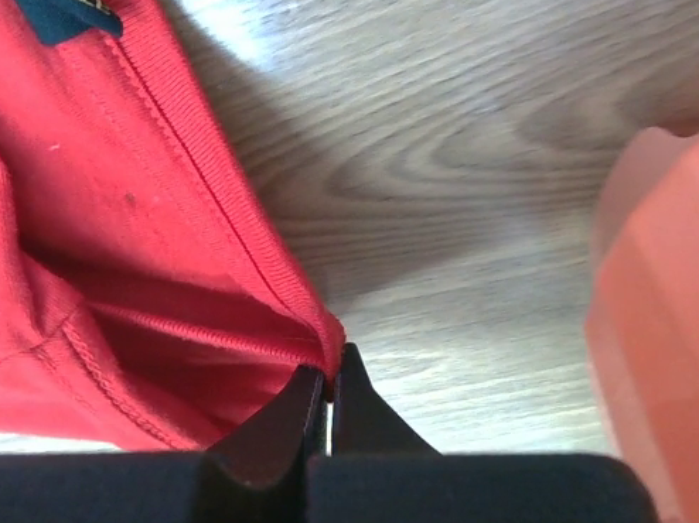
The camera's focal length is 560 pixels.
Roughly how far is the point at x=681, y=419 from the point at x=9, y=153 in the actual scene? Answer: 14.8 cm
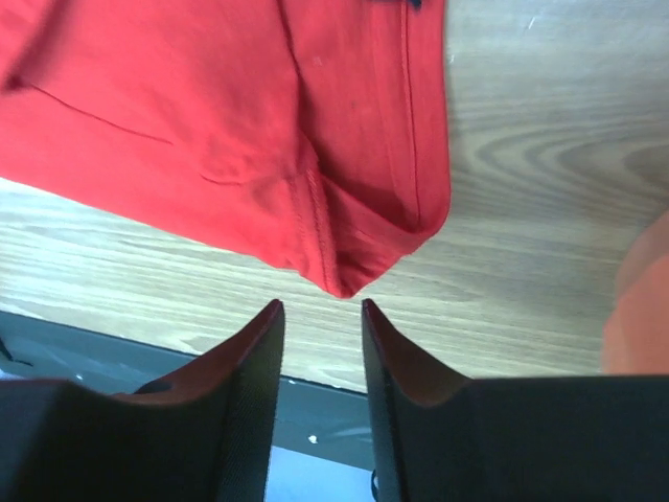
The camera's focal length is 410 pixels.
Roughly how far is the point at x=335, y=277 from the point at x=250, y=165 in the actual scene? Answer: 5.9 cm
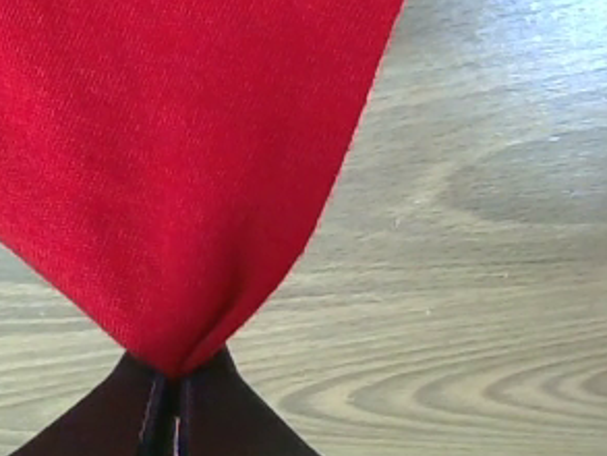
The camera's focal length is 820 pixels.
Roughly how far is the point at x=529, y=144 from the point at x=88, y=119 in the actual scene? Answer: 10.4 cm
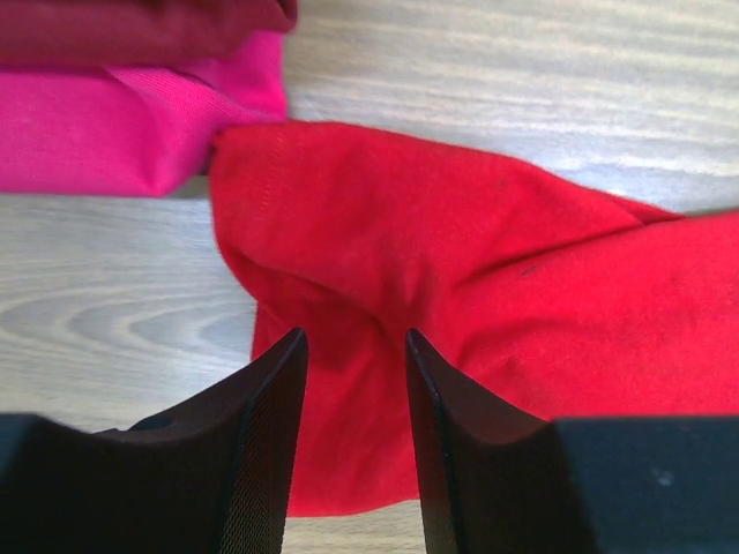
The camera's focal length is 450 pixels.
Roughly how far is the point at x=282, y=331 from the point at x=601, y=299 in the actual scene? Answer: 12.5 cm
